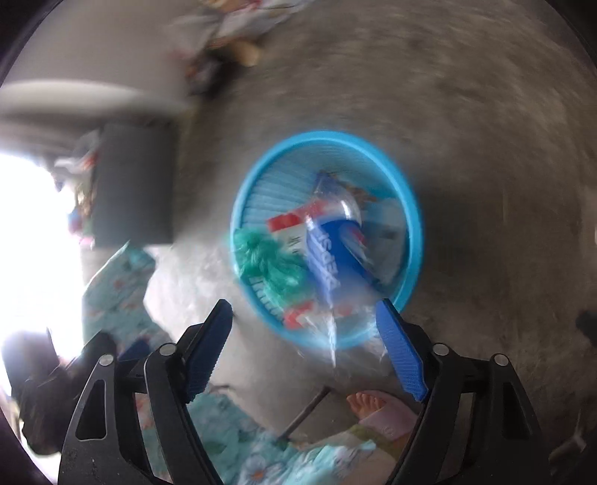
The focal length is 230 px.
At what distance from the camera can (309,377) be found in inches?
19.53

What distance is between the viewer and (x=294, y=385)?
530 millimetres

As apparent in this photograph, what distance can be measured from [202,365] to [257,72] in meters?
0.812

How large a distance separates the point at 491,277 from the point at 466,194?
0.156 meters

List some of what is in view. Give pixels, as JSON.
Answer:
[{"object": "cola bottle", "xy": [328, 257]}]

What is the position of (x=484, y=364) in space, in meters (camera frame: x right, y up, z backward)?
(0.071, -0.047, -0.061)

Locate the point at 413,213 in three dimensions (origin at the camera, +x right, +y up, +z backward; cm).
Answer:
(10.6, 3.1, -20.8)

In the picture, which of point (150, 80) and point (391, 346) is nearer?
point (391, 346)

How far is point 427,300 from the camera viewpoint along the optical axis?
383 mm

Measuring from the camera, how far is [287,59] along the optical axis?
51.7cm

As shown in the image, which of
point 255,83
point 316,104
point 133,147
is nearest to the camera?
point 316,104

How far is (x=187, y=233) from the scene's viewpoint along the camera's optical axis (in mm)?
846

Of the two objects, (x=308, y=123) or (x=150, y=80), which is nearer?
(x=308, y=123)

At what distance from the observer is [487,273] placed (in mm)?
313

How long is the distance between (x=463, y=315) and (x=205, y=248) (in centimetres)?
78.1

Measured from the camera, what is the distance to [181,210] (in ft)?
2.882

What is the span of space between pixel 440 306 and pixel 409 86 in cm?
44.4

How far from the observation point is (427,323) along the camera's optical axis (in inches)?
15.16
